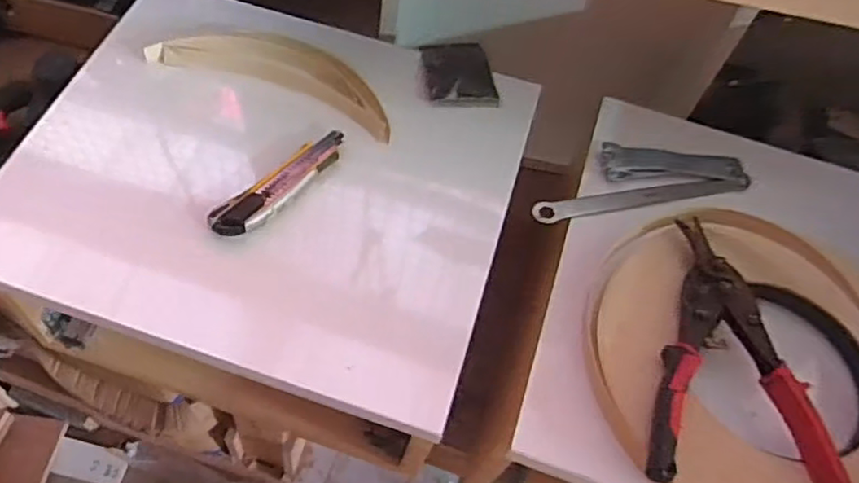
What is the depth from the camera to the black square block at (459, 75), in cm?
67.8
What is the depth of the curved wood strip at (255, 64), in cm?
64.8
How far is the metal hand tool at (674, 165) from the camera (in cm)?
62.3
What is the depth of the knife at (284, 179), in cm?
58.1
